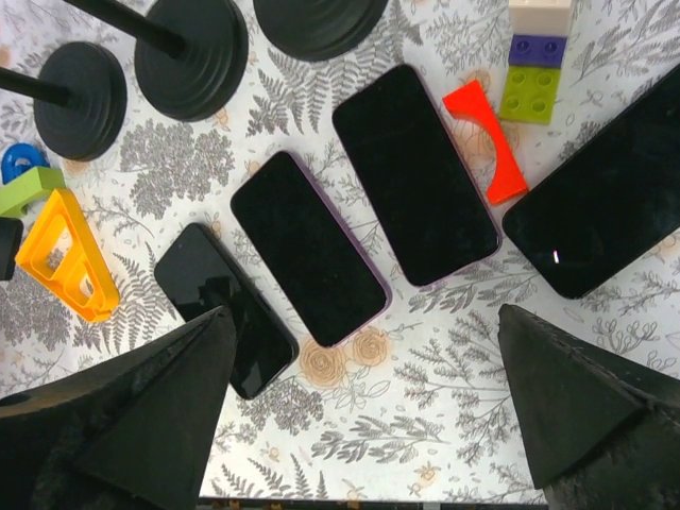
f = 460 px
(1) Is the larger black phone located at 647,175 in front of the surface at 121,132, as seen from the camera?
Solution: yes
